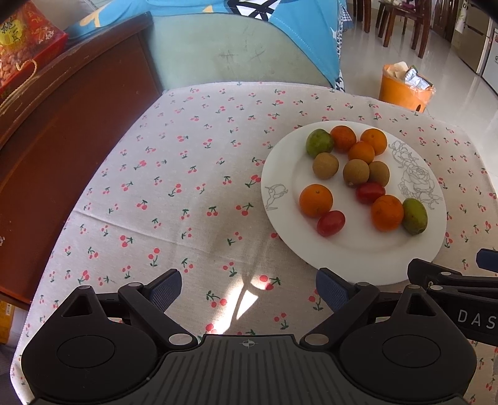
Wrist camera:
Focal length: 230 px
How much is the distance from the blue cloth at <312, 23> to the orange bin at <395, 92>, in inches? Number only. -> 20.4
Give your best guess for how wide the small red tomato at <331, 222> is. (Unit: inches) Number only. -> 0.7
Could you estimate how far the blue cloth at <312, 23> is from the camera, in inches? Number only. -> 9.3
Which is further off, the orange bin at <395, 92> or the white plate at <360, 253>? -> orange bin
Say the depth of the small red tomato at <331, 222>. (Unit: inches) Number only. -> 7.4
